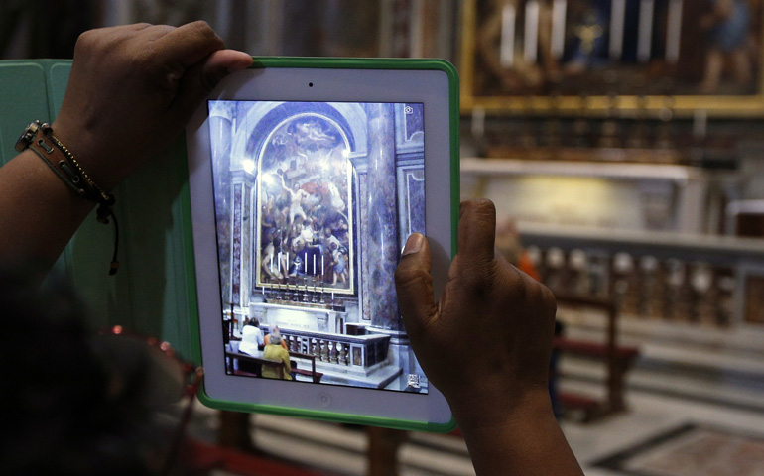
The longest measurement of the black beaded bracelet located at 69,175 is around 0.112 m.
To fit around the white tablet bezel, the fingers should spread 0.179 m.
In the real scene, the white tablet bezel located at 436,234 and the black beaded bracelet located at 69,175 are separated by 0.248 m, point to point.
